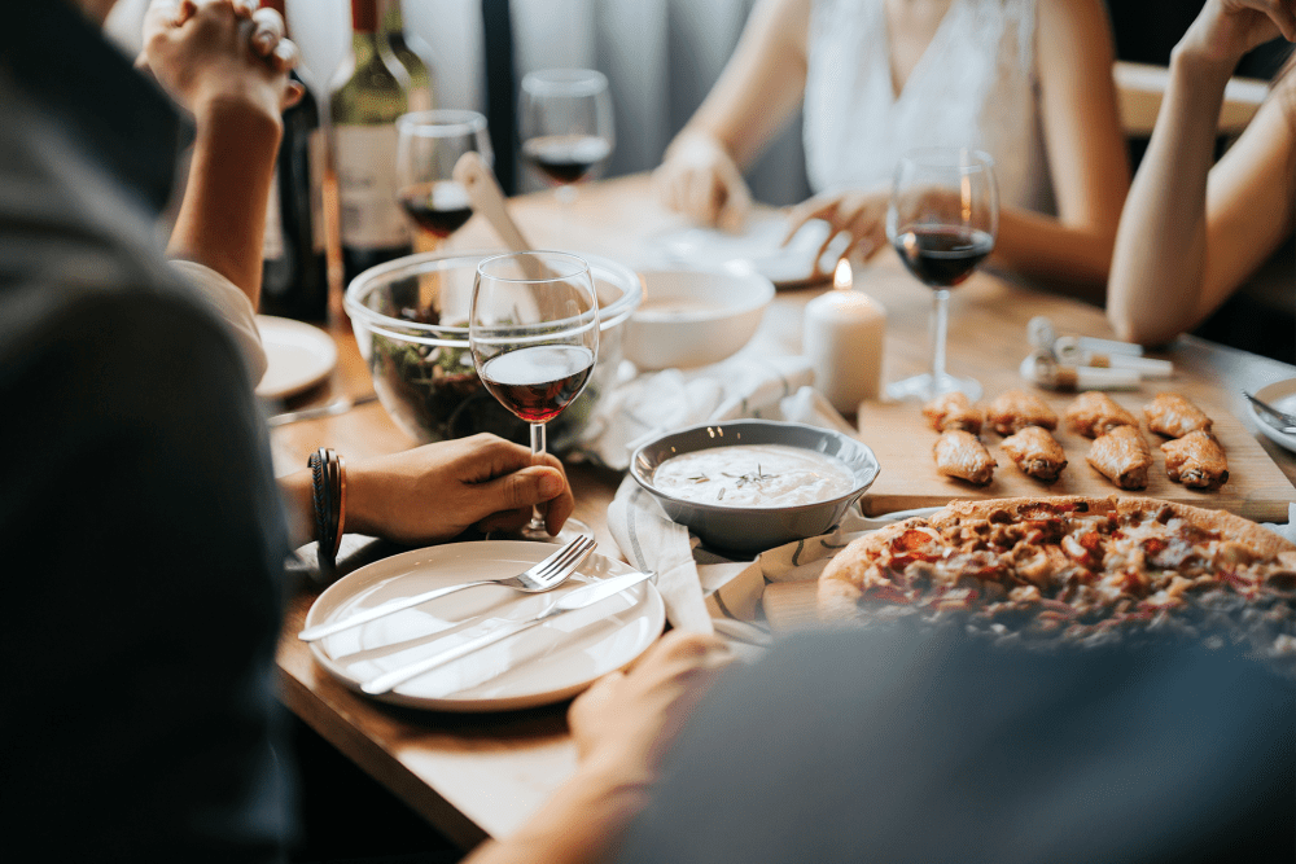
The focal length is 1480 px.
Between the point at [195, 571] and the silver fork, the one lying at greater depth is the silver fork.
The distance between the lens and the white dinner plate seen at [474, 615] is 974 mm.
The straight-line distance between the silver fork seen at [522, 583] and the gray ceramic bowl seen at [754, 518] is 170 mm.
Comparing the point at [240, 659] with the gray ceramic bowl seen at [754, 518], the object at greater depth is the gray ceramic bowl seen at [754, 518].
Looking at the butter knife seen at [508, 630] and the point at [64, 302], the one further back is the butter knife seen at [508, 630].
